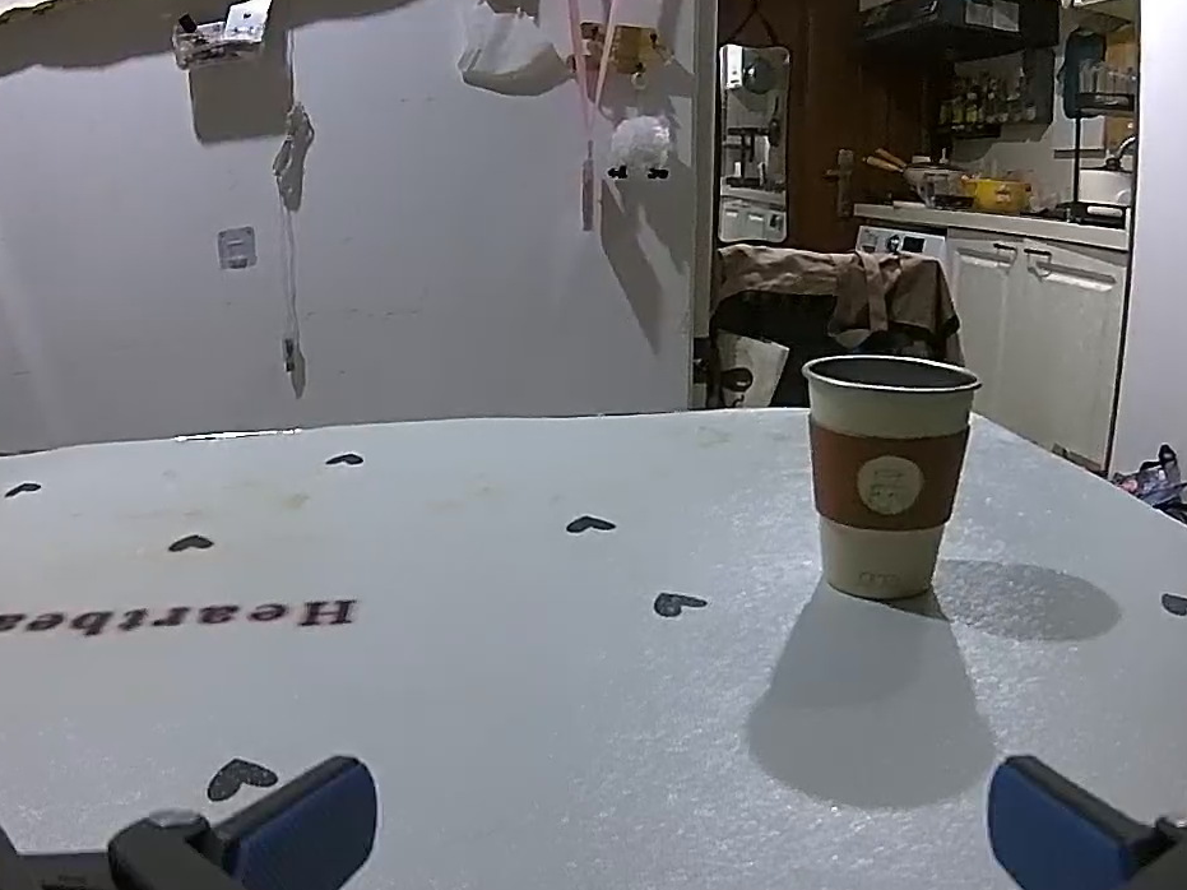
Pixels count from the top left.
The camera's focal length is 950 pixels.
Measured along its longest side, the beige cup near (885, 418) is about 122 mm.
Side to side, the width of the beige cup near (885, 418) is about 68 mm.
